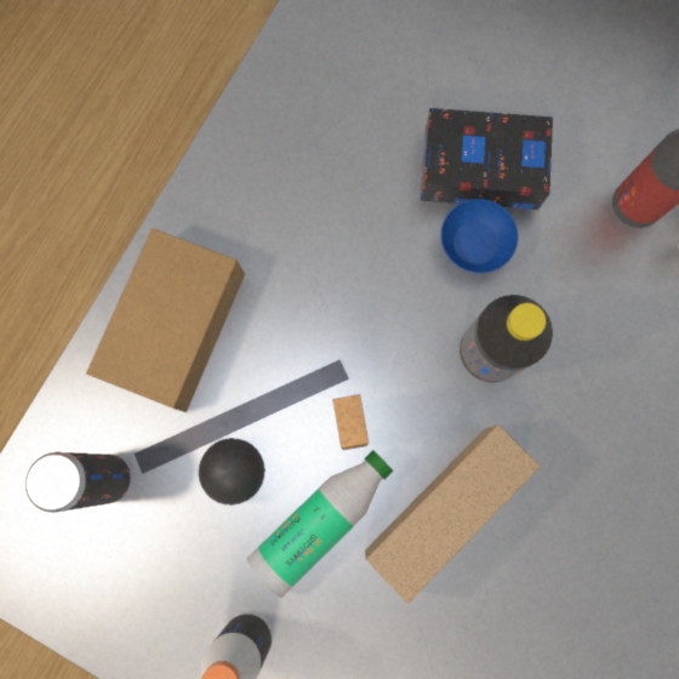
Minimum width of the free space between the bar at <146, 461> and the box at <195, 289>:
1.7 centimetres
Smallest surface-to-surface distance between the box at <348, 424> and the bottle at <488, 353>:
12.0 centimetres
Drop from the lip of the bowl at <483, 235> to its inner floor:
2.4 centimetres
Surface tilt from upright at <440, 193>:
0°
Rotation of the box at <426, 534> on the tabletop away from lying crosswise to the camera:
44°
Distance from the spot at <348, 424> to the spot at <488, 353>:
14.4 centimetres
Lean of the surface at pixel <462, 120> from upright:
90°
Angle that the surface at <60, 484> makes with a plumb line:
90°
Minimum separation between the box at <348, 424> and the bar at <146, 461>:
2.4 centimetres
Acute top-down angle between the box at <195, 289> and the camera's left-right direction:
69°
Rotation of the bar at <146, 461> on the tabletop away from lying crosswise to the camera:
25°
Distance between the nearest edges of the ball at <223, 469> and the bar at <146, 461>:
1.5 centimetres
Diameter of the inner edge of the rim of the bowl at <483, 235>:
8.0 centimetres
